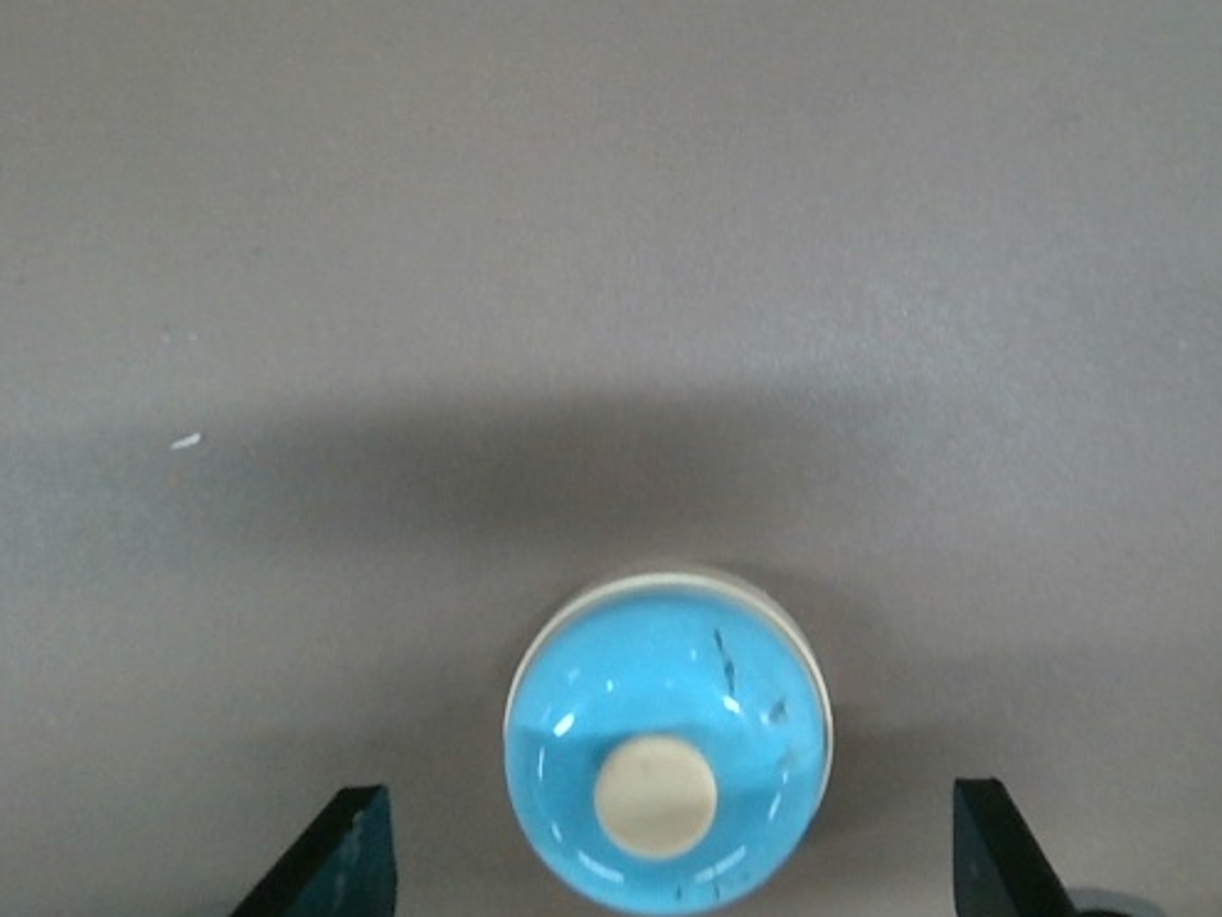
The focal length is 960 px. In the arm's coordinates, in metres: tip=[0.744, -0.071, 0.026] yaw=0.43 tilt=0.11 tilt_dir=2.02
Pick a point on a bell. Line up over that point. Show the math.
Bell: pixel (671, 743)
Where the gripper would land: (672, 799)
Offset right in the picture: about 0.001 m
Offset up in the picture: about 0.012 m
Picture right, in the arm's axes = (cos(yaw), sin(yaw)) = (cos(0.43), sin(0.43)) = (0.909, 0.417)
Picture up, in the arm's axes = (-sin(yaw), cos(yaw)) = (-0.417, 0.909)
Move = offset right * picture right + offset up * picture up = 0.001 * (0.909, 0.417) + 0.012 * (-0.417, 0.909) = (-0.004, 0.011) m
Target = tip + move = (0.744, -0.071) + (-0.004, 0.011) = (0.740, -0.060) m
Length of the move = sqrt((-0.004)^2 + 0.011^2) = 0.012 m
Lined up before the move (within 0.02 m)? 0.012 < 0.02, so yes
